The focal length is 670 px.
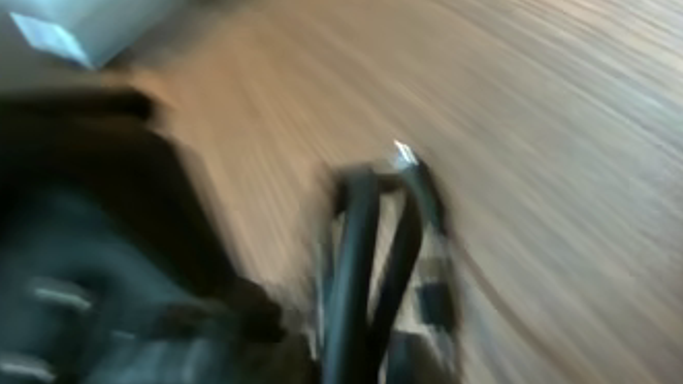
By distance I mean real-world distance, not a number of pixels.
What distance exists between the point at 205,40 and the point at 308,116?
19.4cm

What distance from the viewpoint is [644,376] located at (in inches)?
8.79

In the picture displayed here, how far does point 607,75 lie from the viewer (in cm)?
25.8

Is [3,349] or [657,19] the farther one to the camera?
[657,19]

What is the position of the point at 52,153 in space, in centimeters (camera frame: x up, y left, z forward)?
(0.8, 6.1, 14.3)

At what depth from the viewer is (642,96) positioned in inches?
9.61

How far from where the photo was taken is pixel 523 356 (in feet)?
0.854

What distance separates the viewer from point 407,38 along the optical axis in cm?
35.6

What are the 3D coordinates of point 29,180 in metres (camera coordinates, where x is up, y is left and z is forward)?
(0.003, 0.063, 0.138)

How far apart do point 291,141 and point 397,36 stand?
9.8 cm

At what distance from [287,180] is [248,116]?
3.11 inches

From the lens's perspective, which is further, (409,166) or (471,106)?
(409,166)

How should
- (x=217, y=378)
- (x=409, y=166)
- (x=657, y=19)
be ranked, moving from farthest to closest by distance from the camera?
(x=409, y=166)
(x=657, y=19)
(x=217, y=378)

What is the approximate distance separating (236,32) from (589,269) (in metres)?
0.356

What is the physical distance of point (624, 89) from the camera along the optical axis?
0.250 metres

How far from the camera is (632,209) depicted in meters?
0.239

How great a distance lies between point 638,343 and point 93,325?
0.565 feet

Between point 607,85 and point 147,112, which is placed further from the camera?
point 607,85

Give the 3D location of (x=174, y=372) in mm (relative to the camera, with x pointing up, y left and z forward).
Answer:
(-40, 38, 157)

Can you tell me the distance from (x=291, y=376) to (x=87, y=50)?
0.084 meters

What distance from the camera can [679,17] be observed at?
240 mm

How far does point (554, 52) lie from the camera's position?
28.0 centimetres

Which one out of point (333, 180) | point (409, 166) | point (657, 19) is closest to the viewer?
point (657, 19)
